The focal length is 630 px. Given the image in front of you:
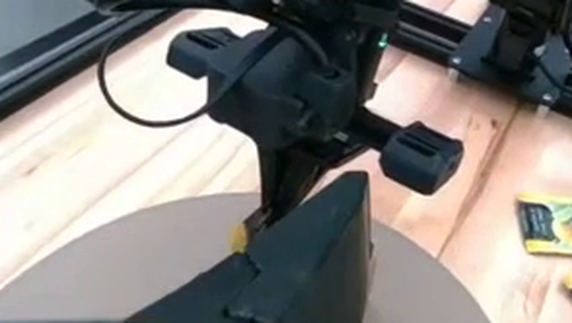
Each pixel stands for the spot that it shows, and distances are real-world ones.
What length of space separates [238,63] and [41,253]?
26.2 cm

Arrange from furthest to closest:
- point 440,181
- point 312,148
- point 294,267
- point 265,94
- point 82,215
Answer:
point 82,215 → point 312,148 → point 440,181 → point 265,94 → point 294,267

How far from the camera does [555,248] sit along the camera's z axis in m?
0.521

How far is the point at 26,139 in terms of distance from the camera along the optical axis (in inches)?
23.43

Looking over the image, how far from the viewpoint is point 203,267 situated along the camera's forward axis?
50.5 cm

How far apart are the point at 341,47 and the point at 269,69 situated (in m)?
0.040

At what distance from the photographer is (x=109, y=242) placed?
519mm

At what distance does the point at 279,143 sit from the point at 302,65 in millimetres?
40

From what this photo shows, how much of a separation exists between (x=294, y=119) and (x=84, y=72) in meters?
0.414

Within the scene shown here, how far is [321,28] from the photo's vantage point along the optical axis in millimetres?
319

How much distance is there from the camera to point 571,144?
61.6cm

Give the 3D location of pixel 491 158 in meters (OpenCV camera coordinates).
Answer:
(0.201, -0.001, 0.600)

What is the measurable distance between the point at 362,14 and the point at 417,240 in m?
0.257

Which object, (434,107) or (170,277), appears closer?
(170,277)

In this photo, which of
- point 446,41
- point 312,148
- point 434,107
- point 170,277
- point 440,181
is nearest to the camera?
point 440,181

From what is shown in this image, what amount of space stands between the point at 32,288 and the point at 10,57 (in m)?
1.749

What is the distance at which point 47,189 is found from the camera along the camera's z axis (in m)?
0.555

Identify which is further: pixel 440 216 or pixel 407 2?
pixel 407 2

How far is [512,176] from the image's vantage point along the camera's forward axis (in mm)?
584

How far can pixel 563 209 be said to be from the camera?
0.551m

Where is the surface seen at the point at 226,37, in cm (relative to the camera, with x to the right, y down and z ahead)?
(-3.6, -7.8, 40.7)

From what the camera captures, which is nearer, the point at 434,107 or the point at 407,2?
the point at 434,107

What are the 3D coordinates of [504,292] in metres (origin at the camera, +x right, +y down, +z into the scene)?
(0.174, 0.106, 0.492)
